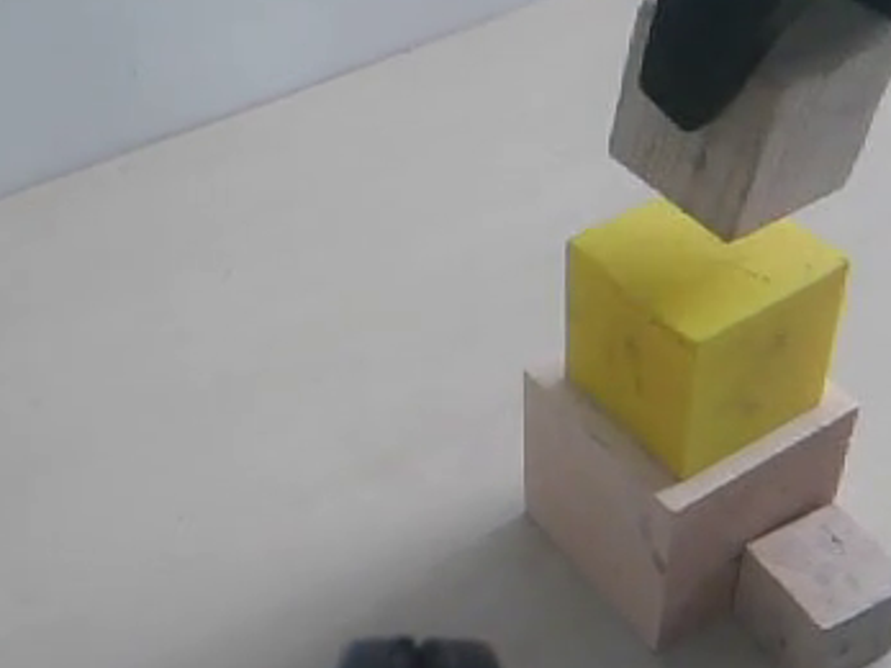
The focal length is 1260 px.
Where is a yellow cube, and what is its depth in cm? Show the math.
Location: (704, 337)
Endpoints: (568, 322), (829, 364)
Size in pixels = sqrt((829 - 568)**2 + (364 - 322)**2) = 264 px
Actual size ~ 8.1 cm
Depth = focal length * actual size / size in pixels = 1260 * 8.1 / 264 = 38.7 cm
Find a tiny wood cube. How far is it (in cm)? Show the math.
Location: (822, 597)
Endpoints: (768, 535), (876, 659)
Size in pixels = sqrt((876 - 768)**2 + (659 - 535)**2) = 164 px
Actual size ~ 5.6 cm
Depth = focal length * actual size / size in pixels = 1260 * 5.6 / 164 = 43.0 cm
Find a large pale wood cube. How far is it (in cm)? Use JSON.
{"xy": [653, 538], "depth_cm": 40.6}
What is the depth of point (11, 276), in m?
0.62
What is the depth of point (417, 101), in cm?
70.0
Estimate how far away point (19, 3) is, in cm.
60.2
